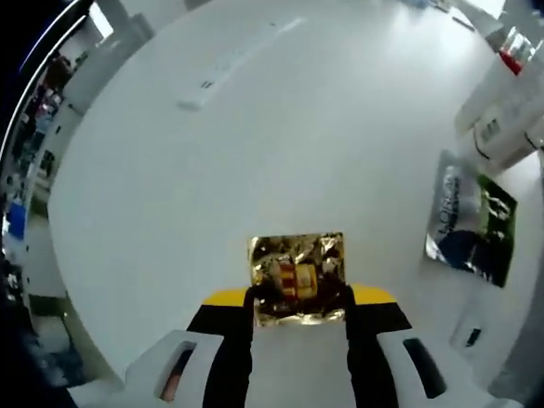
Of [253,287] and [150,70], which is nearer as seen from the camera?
[253,287]

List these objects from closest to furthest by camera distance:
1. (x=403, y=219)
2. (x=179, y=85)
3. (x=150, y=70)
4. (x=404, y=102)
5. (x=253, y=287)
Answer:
(x=253, y=287) < (x=403, y=219) < (x=404, y=102) < (x=179, y=85) < (x=150, y=70)

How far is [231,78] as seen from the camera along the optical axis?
0.736 ft

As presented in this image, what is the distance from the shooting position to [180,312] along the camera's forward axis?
0.157 metres

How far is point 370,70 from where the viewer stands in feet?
0.620

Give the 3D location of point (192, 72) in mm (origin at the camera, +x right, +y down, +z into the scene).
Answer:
(-137, -212, 252)

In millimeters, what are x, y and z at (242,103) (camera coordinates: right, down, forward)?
(-36, -115, 205)

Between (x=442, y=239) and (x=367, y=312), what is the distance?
121mm

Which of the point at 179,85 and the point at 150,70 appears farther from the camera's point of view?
the point at 150,70

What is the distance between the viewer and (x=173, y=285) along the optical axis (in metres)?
0.165

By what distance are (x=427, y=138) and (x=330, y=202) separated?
0.133 m

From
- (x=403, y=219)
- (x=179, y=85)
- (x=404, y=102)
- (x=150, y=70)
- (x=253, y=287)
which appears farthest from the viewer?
(x=150, y=70)

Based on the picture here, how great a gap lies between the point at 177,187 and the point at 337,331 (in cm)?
20.3

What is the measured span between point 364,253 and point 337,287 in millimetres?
48

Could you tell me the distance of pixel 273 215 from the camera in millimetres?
163

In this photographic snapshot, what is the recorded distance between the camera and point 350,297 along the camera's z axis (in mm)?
85

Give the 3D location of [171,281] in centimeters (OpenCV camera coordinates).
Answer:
(-10.1, 7.5, 16.6)

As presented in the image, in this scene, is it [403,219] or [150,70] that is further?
[150,70]

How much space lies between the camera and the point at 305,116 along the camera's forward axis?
18.3 cm

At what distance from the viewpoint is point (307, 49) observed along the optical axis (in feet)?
0.716

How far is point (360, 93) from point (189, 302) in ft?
0.921

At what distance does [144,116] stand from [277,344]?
0.349 m

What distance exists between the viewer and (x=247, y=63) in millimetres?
229
